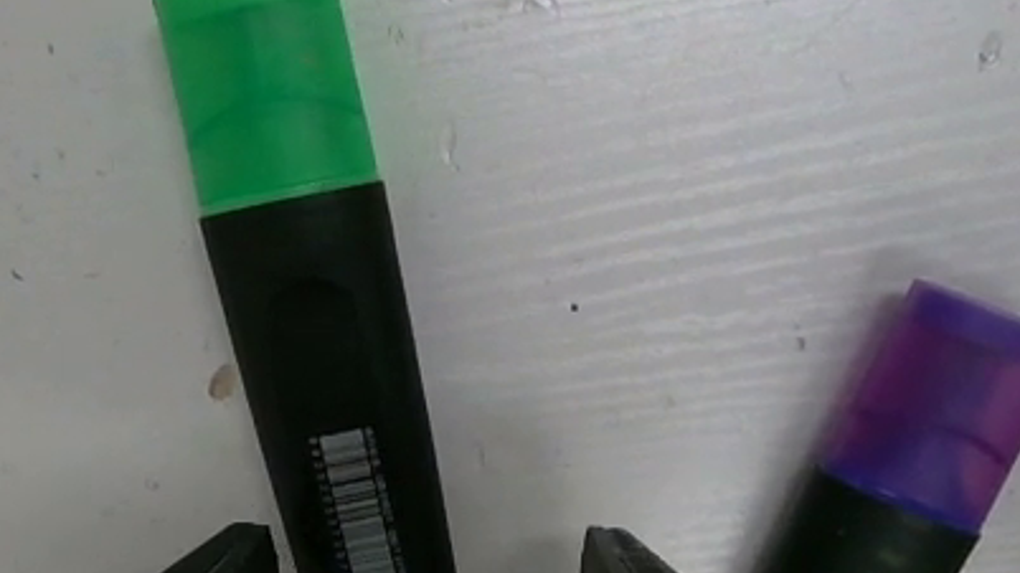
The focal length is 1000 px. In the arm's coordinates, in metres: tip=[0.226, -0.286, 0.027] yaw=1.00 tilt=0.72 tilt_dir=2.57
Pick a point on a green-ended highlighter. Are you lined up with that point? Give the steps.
Green-ended highlighter: pixel (308, 300)
Spot straight below the gripper: (426, 537)
Gap right in the picture ≈ -0.016 m
Gap up in the picture ≈ 0.037 m
Picture right, in the arm's axes = (cos(yaw), sin(yaw)) = (cos(1.00), sin(1.00)) = (0.540, 0.841)
Picture up, in the arm's axes = (-sin(yaw), cos(yaw)) = (-0.841, 0.540)
Move = gap right · picture right + gap up · picture up = -0.016 · (0.540, 0.841) + 0.037 · (-0.841, 0.540) = (-0.040, 0.007) m
Goal = tip + move = (0.226, -0.286) + (-0.040, 0.007) = (0.186, -0.279) m
Distance to move = √((-0.040)² + 0.007²) = 0.041 m
Lined up (within 0.02 m)? 0.041 ≥ 0.02, so no
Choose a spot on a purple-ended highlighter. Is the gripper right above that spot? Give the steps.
Purple-ended highlighter: pixel (914, 462)
Spot straight below the gripper: (426, 537)
Gap right in the picture ≈ 0.073 m
Gap up in the picture ≈ 0.012 m
Picture right, in the arm's axes = (cos(yaw), sin(yaw)) = (cos(1.00), sin(1.00)) = (0.540, 0.841)
Picture up, in the arm's axes = (-sin(yaw), cos(yaw)) = (-0.841, 0.540)
Move = gap right · picture right + gap up · picture up = 0.073 · (0.540, 0.841) + 0.012 · (-0.841, 0.540) = (0.029, 0.068) m
Goal = tip + move = (0.226, -0.286) + (0.029, 0.068) = (0.255, -0.218) m
Distance to move = √(0.029² + 0.068²) = 0.074 m
Lined up (within 0.02 m)? 0.074 ≥ 0.02, so no
